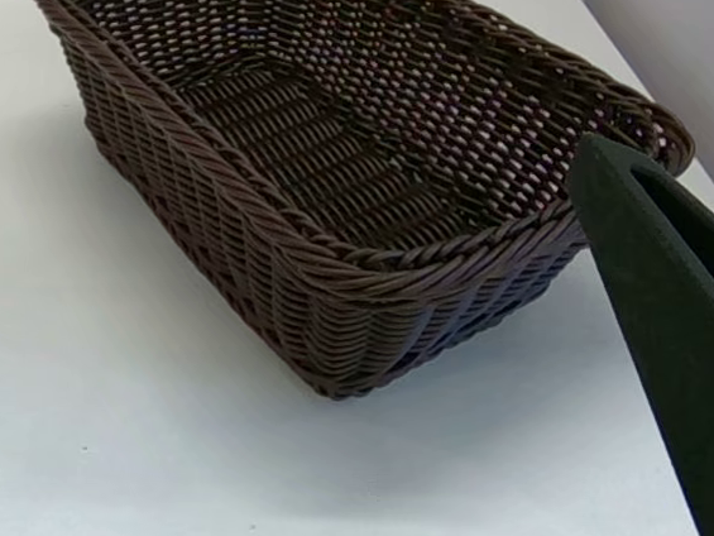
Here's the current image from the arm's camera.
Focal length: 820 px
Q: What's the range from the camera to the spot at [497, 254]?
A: 11.9 inches
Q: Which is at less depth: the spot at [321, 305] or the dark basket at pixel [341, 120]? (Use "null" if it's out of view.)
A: the spot at [321, 305]
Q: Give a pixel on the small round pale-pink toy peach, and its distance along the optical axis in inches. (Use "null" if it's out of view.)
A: null
